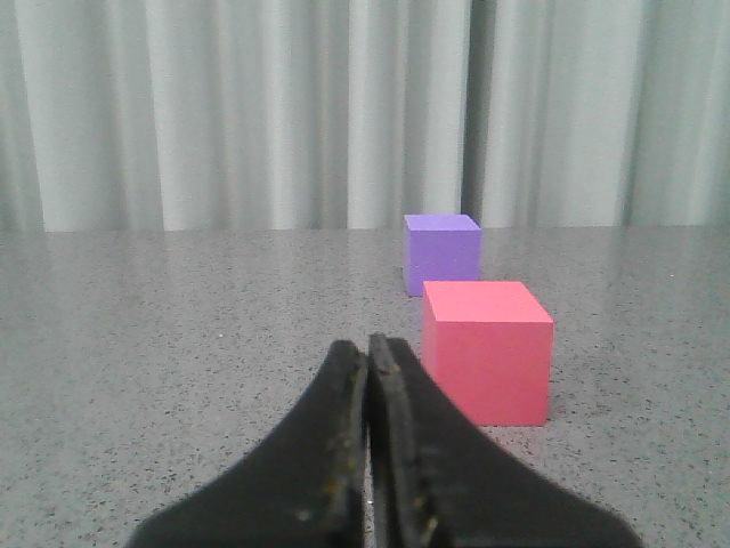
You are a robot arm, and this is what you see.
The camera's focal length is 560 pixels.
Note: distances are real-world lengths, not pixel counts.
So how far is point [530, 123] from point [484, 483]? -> Best guess: 70.6 centimeters.
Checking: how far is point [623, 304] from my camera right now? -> It's about 47.3 centimeters away.
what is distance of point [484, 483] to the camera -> Point [484, 483] sits about 6.6 centimeters away.
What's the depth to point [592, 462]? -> Close to 27.2 centimeters.
